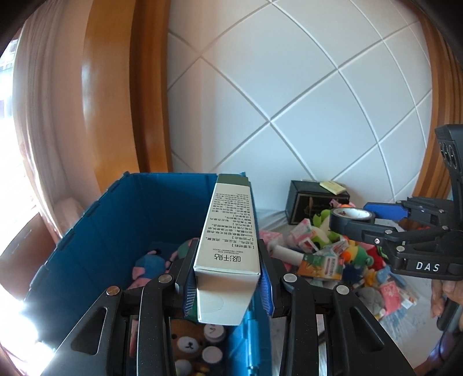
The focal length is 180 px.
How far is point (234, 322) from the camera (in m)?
0.116
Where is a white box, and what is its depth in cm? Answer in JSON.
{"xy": [227, 268], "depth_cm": 9.0}
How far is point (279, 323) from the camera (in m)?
0.410
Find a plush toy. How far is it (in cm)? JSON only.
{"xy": [187, 334], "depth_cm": 31.1}
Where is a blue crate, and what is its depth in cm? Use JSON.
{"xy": [143, 212], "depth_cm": 60.3}
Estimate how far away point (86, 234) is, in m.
0.320
